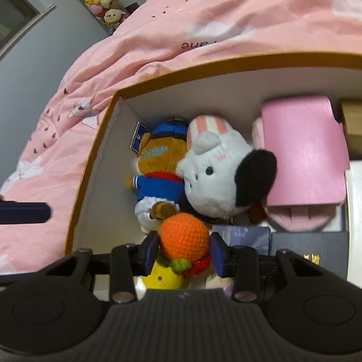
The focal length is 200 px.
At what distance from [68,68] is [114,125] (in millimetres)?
1606

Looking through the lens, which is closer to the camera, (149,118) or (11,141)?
(149,118)

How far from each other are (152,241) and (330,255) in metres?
0.145

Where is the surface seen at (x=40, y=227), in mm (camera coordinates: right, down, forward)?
(-190, 60, 231)

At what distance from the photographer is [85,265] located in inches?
2.91

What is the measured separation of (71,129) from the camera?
1.178ft

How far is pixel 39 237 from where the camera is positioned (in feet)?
0.734

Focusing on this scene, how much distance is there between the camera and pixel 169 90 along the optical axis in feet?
0.673

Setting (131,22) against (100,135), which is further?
(131,22)

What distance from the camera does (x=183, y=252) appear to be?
128 millimetres

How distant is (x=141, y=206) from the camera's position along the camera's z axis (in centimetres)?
20.6

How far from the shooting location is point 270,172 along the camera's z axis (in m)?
0.153

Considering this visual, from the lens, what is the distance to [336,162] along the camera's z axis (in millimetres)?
138

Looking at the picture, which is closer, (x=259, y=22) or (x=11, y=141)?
(x=259, y=22)

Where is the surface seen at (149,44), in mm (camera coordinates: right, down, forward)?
(-60, -253, 325)

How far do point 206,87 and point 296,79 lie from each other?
8.8 cm

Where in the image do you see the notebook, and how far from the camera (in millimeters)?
(302,150), 155 millimeters

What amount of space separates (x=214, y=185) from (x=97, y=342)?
0.145 m
